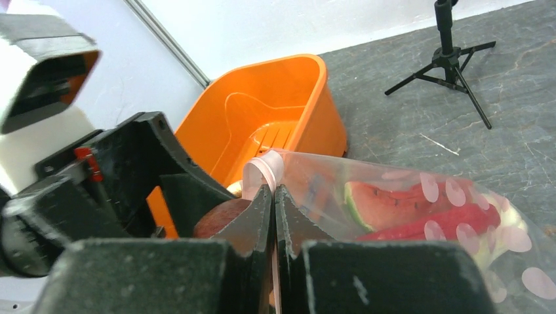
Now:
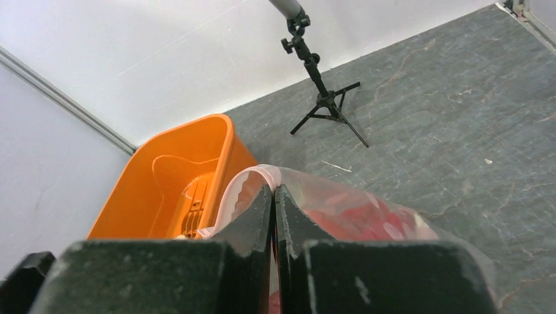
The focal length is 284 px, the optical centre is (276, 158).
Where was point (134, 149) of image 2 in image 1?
[207, 81]
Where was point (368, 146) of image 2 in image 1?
[491, 127]
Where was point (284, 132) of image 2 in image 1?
[377, 91]
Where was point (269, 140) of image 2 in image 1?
[356, 98]
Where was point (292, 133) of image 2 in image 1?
[386, 94]
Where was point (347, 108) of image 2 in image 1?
[469, 74]
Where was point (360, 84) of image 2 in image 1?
[495, 45]
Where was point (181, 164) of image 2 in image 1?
[255, 106]
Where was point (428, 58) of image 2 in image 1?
out of view
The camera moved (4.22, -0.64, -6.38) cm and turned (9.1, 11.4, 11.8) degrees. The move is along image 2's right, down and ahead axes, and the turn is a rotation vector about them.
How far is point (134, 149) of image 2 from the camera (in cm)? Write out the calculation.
Match in image 1: (207, 81)
Lens distortion: small
Without the rotation = (207, 81) rotated by (-9.1, -11.4, -11.8) degrees = (136, 146)
Disparity in y = 146 - 149 = -3 px, too small to triangulate
Depth by eye ≈ 106.8 cm
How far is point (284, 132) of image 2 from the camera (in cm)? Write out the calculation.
Match in image 1: (377, 91)
Lens distortion: small
Without the rotation = (377, 91) rotated by (-9.1, -11.4, -11.8) degrees = (305, 127)
Disparity in x = 305 - 284 = 21 px
Pixels from centre = 305 - 276 = 29 px
Depth = (focal length × move right - pixels from centre × move ahead) / disparity = (284 × 4.22 - 29 × (-6.38)) / 21 = (1198.48 - (-185.02)) / 21 = 1383.5 / 21 = 65.9 cm
